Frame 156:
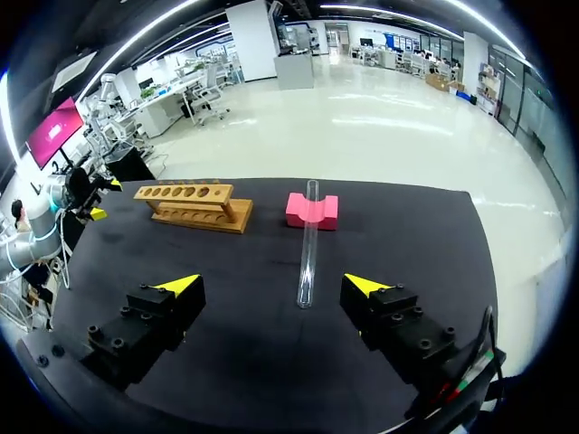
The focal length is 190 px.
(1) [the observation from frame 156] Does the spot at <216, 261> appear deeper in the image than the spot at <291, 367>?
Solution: yes
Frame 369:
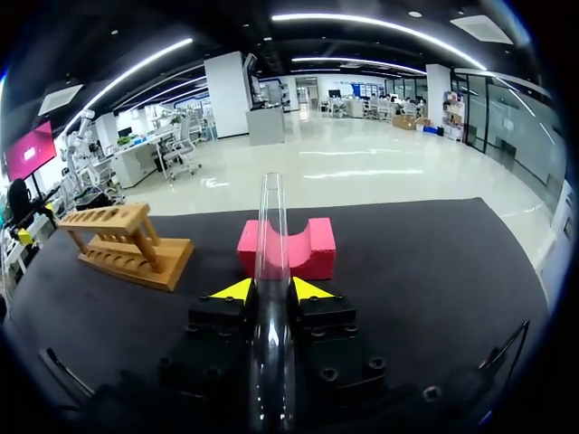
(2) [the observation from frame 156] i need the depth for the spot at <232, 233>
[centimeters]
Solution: 32.8
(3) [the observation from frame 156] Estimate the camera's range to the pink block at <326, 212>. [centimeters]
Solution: 28.0
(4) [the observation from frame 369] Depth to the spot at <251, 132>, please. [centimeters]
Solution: 359.7
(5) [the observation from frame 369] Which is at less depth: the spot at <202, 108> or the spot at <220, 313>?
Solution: spot at <220, 313>
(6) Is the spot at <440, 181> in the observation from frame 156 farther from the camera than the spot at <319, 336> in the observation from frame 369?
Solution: yes
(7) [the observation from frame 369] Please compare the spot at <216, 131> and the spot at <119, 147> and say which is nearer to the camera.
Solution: spot at <119, 147>
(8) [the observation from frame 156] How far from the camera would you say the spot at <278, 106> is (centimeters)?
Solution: 274.9
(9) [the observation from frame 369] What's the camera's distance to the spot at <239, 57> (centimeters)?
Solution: 355.6
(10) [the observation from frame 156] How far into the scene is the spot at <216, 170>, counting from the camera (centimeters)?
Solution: 186.8
